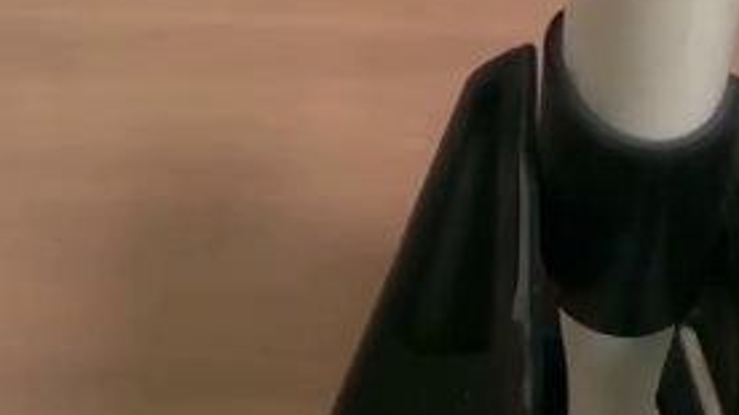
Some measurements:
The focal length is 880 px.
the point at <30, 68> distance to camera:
51.5 centimeters
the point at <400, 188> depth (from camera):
46.4 centimeters
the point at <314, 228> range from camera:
44.6 centimeters
